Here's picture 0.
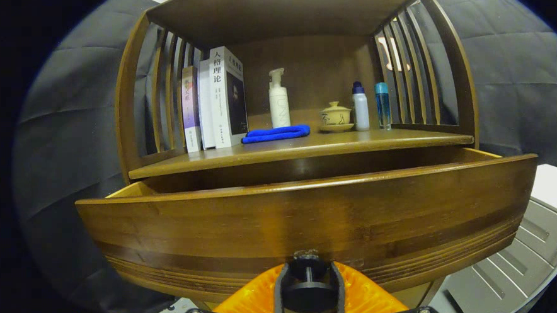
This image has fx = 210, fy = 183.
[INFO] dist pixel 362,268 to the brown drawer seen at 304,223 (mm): 67
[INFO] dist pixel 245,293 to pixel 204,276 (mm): 83
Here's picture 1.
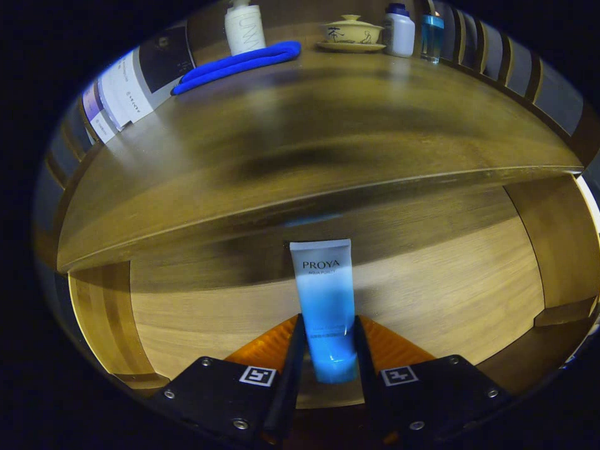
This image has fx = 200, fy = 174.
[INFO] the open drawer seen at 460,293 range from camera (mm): 122
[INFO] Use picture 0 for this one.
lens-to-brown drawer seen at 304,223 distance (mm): 128
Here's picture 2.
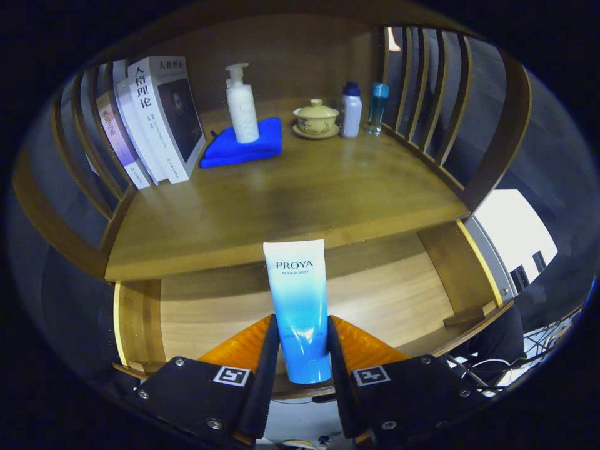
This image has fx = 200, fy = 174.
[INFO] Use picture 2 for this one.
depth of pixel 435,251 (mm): 295
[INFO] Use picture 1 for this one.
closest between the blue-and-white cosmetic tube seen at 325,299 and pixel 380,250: blue-and-white cosmetic tube seen at 325,299
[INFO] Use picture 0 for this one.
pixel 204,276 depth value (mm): 144
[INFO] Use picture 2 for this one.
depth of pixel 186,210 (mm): 245
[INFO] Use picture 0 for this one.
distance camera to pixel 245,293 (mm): 87
